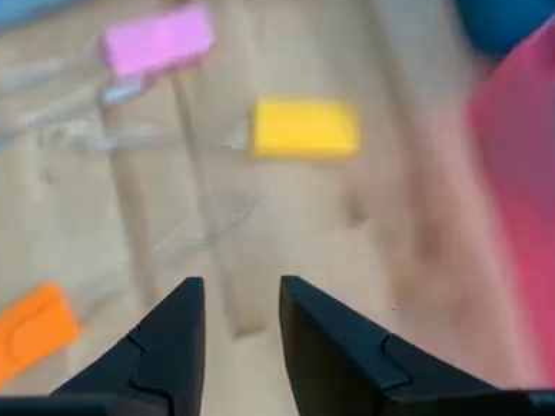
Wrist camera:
Give me the range from the camera to the yellow spatula at 305,127. Measure in cm. Tell me briefly.
Roughly 26.6 centimetres from the viewpoint.

Tell me the distance from the viewpoint to the surface at 225,335. Measure in cm. Tell me briefly.
Around 24.3 centimetres.

Kindly provide the distance between the yellow spatula at 305,127 and the surface at 288,238. Measure in cm. Tell me briefly.
Best guess: 6.2 centimetres.

How far back from the lens is the surface at 488,368 in cm? Tell me briefly.
Around 27.1 centimetres.

Let me know the depth of the surface at 288,238. Measure in cm. Tell me briefly.
That's 25.9 centimetres.

Tell me the distance from the viewpoint to the surface at 344,103. Measure in cm. Tell me briefly.
I'd say 27.9 centimetres.

I'd like the distance from the camera to the surface at 386,159. Measure in cm. Tell me briefly.
Around 27.9 centimetres.

Checking: how far is the surface at 362,202 from my camera right now in cm? Tell me briefly.
I'd say 27.2 centimetres.

